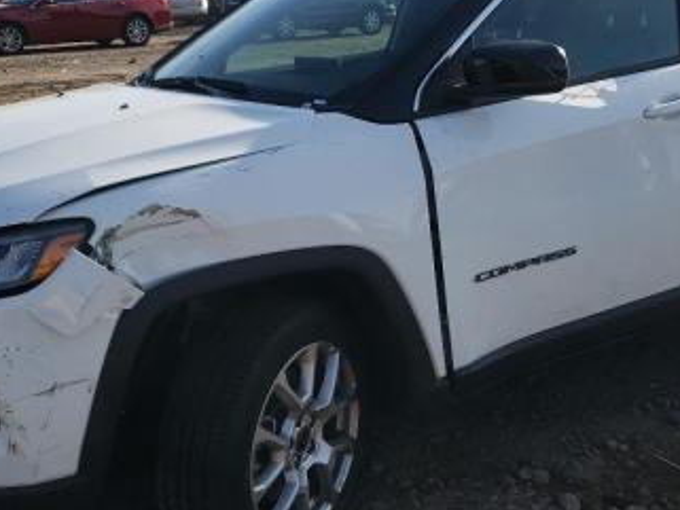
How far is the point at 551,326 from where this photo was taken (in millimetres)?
3439

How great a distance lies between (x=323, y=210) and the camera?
288 centimetres

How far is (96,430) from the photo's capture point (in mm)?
2667

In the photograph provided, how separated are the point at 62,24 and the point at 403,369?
21921mm

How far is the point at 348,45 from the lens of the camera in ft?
11.5

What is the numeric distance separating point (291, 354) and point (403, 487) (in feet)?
3.13

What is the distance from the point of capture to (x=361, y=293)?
3040 mm

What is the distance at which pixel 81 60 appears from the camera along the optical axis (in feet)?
68.4

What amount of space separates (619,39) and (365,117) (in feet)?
3.52

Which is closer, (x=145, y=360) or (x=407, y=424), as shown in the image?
(x=145, y=360)

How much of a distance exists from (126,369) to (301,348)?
1.65 ft

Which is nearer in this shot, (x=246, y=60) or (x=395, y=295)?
(x=395, y=295)

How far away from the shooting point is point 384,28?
11.4 feet

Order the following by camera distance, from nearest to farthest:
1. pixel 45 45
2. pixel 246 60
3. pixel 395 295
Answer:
pixel 395 295
pixel 246 60
pixel 45 45

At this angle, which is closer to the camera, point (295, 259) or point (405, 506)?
point (295, 259)

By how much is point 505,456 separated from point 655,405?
738 mm

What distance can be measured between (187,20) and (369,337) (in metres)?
28.0

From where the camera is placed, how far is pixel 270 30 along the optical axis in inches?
155

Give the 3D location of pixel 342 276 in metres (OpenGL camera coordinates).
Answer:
(0.01, -0.06, -2.99)

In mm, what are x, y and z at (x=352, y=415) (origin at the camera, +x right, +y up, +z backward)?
(38, -469, -3170)

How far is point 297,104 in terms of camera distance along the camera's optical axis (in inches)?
127

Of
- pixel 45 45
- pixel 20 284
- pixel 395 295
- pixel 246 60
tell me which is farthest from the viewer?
pixel 45 45

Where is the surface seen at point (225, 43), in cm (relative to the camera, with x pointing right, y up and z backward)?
(-42, 79, -404)
